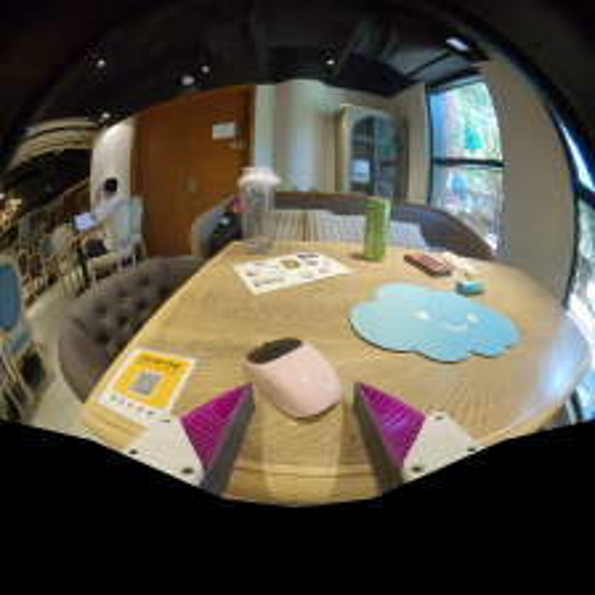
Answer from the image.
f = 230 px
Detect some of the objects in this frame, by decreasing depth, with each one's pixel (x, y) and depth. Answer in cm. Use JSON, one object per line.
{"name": "brown wooden door", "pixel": [179, 171], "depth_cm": 251.5}
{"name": "glass display cabinet", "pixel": [370, 142], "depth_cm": 220.8}
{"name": "green can", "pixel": [378, 211], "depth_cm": 48.4}
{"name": "clear plastic bottle", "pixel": [256, 184], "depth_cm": 48.1}
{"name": "white sticker sheet", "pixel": [269, 274], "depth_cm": 45.5}
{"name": "blue cloud-shaped mat", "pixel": [399, 317], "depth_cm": 31.7}
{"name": "yellow QR code card", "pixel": [147, 386], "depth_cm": 19.4}
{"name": "pink computer mouse", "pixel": [290, 373], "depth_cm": 19.1}

